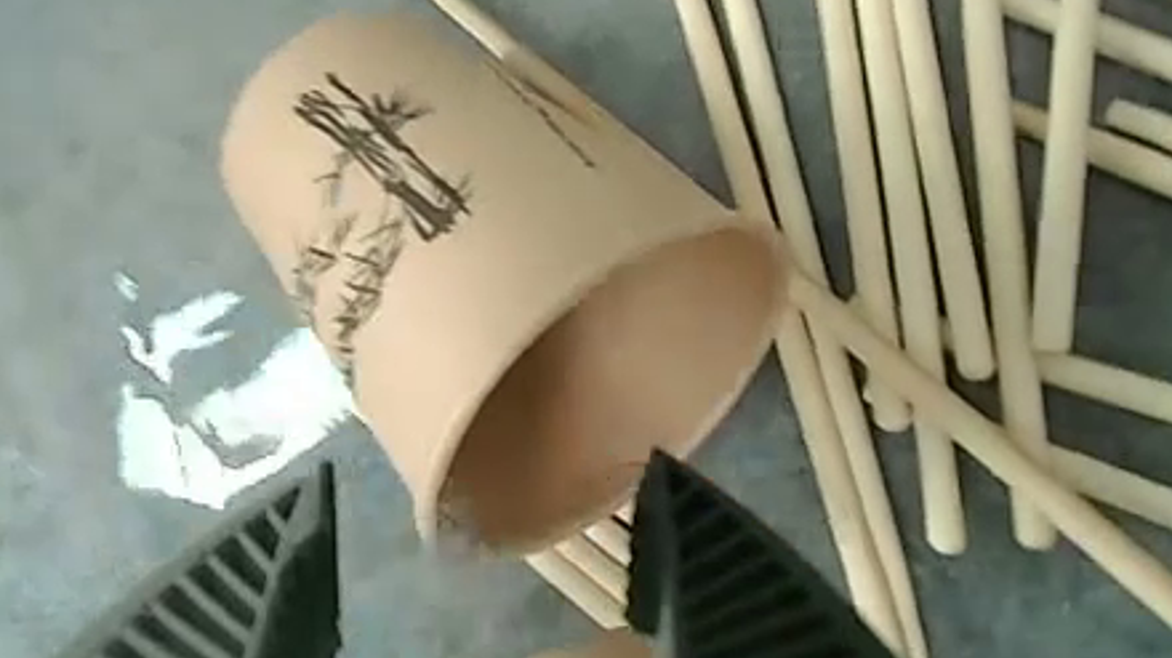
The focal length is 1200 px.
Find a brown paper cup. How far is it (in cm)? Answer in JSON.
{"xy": [539, 307], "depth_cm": 16.2}
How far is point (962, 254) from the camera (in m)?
0.199
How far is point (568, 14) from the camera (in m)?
0.255
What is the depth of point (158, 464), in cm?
29.5
